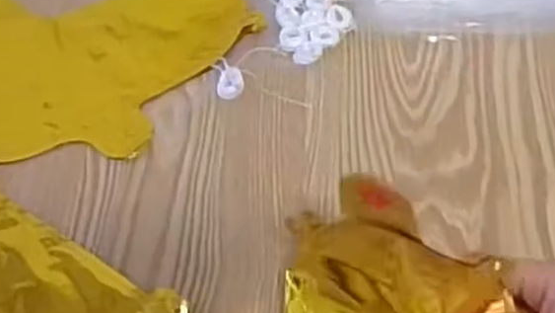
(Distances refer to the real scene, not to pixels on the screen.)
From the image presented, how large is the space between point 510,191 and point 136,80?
0.895 feet

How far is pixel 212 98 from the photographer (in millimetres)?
565

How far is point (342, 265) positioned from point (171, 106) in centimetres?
18.6

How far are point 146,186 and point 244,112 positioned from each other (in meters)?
0.088

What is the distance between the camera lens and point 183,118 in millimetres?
557

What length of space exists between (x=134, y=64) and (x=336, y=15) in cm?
15.9

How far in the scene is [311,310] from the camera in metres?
0.453

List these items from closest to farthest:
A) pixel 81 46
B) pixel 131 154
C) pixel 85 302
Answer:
pixel 85 302 < pixel 131 154 < pixel 81 46

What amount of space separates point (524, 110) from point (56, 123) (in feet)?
1.086

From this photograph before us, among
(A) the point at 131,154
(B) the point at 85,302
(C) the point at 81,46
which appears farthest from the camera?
(C) the point at 81,46

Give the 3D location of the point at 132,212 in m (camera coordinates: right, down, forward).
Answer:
(-0.096, 0.037, 0.518)

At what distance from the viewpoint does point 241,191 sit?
1.711 ft

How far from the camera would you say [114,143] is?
1.801 feet

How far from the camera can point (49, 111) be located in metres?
0.566

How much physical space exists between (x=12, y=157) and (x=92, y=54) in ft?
0.342

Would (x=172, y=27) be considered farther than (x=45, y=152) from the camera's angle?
Yes

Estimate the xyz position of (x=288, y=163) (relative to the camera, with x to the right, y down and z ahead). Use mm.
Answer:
(7, 4, 532)

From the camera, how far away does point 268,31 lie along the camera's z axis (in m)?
0.596

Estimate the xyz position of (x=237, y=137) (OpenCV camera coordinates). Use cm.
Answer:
(-2.9, -1.3, 54.7)

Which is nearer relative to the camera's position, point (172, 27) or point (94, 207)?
point (94, 207)

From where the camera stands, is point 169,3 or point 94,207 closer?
point 94,207

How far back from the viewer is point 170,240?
503 mm

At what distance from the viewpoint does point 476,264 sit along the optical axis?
1.235ft
